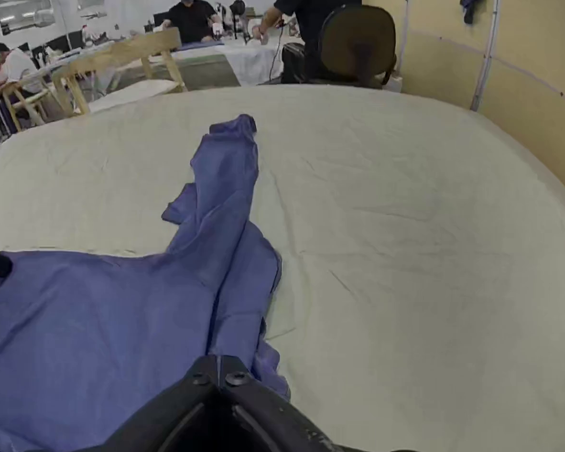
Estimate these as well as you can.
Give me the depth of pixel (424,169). 47.0 centimeters
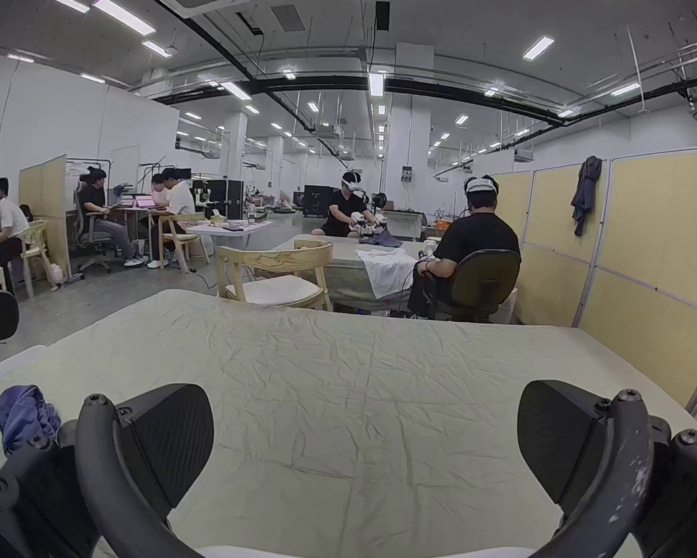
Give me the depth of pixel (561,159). 613.4 centimeters
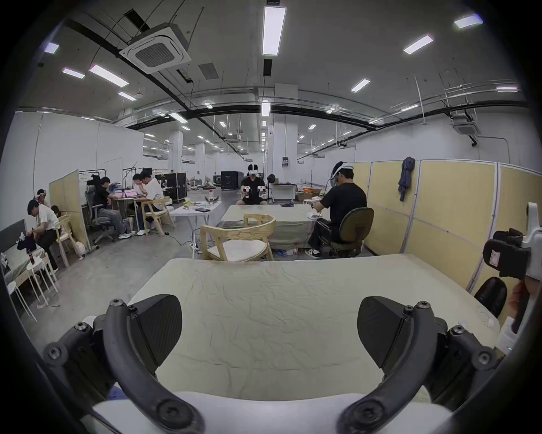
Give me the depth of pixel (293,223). 200.8 centimeters
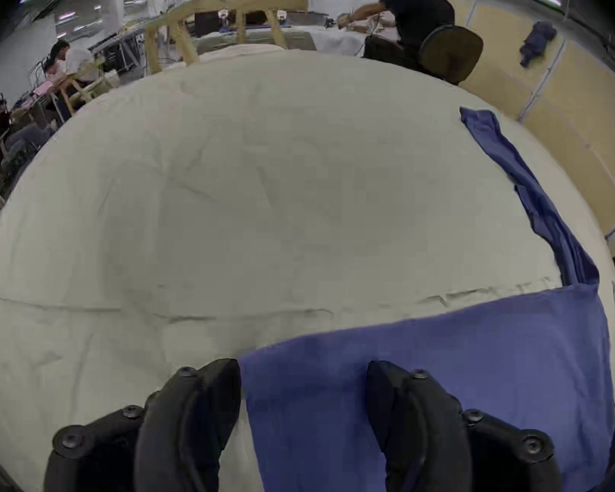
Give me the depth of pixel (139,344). 7.4 centimeters
